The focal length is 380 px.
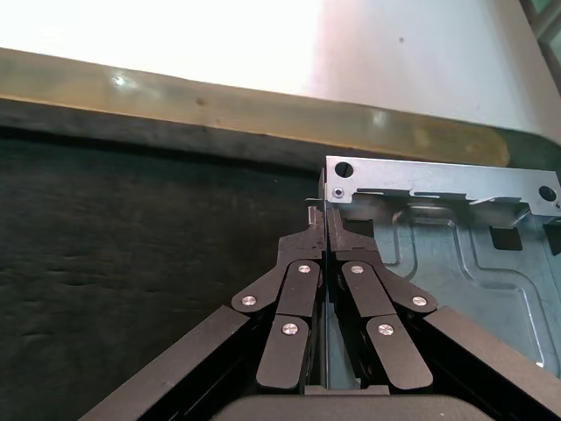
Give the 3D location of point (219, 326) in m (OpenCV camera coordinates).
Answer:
(-0.015, 0.028, 0.092)

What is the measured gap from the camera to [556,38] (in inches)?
16.99

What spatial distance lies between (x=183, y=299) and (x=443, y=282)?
12.0cm

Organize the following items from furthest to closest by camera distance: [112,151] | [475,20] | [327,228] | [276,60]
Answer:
[475,20], [276,60], [112,151], [327,228]

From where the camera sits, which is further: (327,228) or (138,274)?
(138,274)

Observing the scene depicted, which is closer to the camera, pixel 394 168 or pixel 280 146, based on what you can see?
pixel 394 168

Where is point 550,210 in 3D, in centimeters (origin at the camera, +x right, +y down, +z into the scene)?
(12.0, 0.0, 16.3)

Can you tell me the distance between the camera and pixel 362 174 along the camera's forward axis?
0.556ft

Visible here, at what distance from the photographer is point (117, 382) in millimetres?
160

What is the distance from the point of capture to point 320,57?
35.1 centimetres

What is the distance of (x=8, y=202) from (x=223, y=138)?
0.115 m

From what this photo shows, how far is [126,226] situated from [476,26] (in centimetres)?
41.9

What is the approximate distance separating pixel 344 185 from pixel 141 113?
138 millimetres

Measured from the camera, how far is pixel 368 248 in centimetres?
12.8

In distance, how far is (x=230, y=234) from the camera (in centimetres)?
20.5

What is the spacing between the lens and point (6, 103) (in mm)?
217

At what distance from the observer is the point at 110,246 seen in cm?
19.2

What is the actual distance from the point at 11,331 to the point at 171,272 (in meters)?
0.069

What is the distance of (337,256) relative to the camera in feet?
0.408

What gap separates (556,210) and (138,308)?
7.64 inches

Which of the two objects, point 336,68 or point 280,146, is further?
point 336,68

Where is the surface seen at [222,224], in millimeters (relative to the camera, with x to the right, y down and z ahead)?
(-31, 7, 208)

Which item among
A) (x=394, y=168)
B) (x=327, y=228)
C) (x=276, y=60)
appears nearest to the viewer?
(x=327, y=228)
